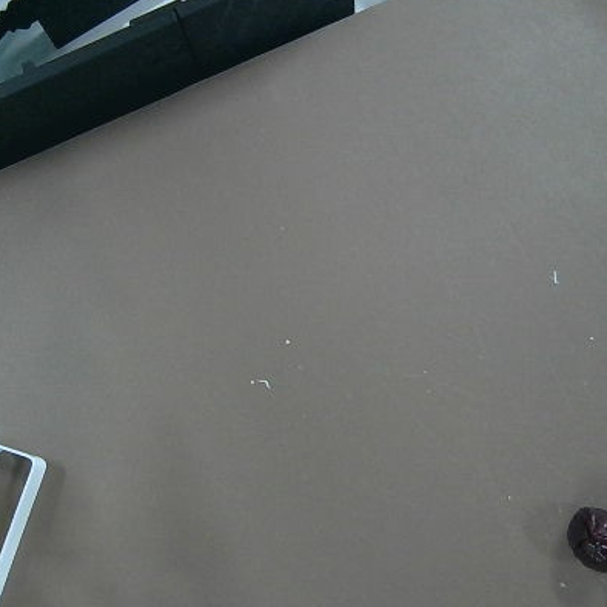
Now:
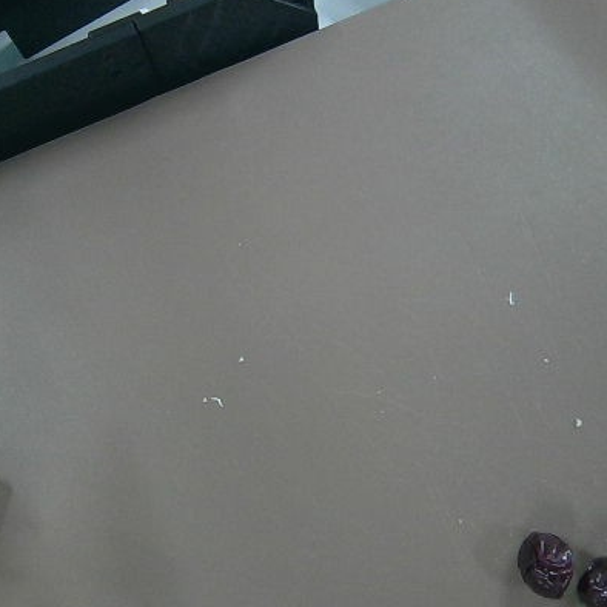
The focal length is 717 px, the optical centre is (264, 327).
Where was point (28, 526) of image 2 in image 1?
[82, 507]
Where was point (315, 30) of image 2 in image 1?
[351, 14]
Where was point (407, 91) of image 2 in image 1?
[446, 73]
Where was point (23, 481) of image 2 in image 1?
[76, 464]
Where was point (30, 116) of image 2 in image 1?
[72, 105]
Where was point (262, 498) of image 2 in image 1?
[312, 477]
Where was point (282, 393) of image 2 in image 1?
[329, 375]
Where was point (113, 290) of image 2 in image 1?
[158, 276]
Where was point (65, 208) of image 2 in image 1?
[108, 196]
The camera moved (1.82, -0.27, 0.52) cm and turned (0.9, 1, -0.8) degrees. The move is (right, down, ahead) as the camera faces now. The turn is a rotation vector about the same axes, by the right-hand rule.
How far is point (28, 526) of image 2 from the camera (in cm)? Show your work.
Match in image 1: (82, 507)
Lens distortion: small
With the camera's turn undone = (82, 507) rotated by (-0.9, -1, 0.8) degrees = (65, 517)
Shift in x = 65 - 28 = 37 px
Pixels from centre = 65 - 264 = -199 px
Depth = (focal length * move right - pixels from centre * move ahead) / shift = (717 * 1.82 - (-199) * 0.52) / 37 = (1304.94 - (-103.48)) / 37 = 1408.42 / 37 = 38.1 cm
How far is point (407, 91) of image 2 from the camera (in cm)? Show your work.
Match in image 1: (446, 73)
Lens distortion: small
With the camera's turn undone = (446, 73) rotated by (-0.9, -1, 0.8) degrees = (435, 89)
Shift in x = 435 - 407 = 28 px
Pixels from centre = 435 - 264 = 171 px
Depth = (focal length * move right - pixels from centre * move ahead) / shift = (717 * 1.82 - 171 * 0.52) / 28 = (1304.94 - 88.92) / 28 = 1216.02 / 28 = 43.4 cm
